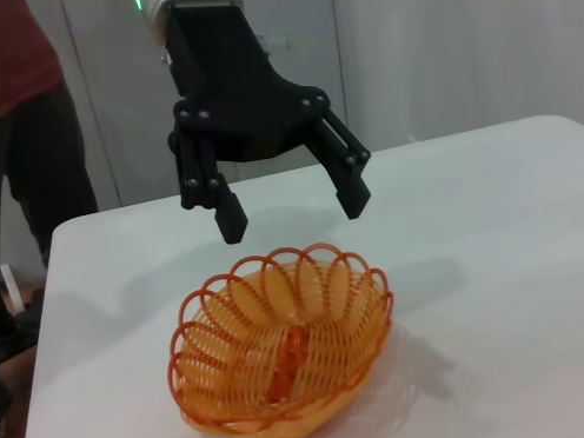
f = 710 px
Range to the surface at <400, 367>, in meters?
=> It's about 0.450 m away.
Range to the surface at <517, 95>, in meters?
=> It's about 1.048 m away.
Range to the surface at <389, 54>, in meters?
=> It's about 1.532 m away.
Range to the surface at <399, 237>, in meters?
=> It's about 0.603 m away.
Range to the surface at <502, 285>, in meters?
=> It's about 0.520 m away.
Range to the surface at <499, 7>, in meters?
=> It's about 1.049 m away.
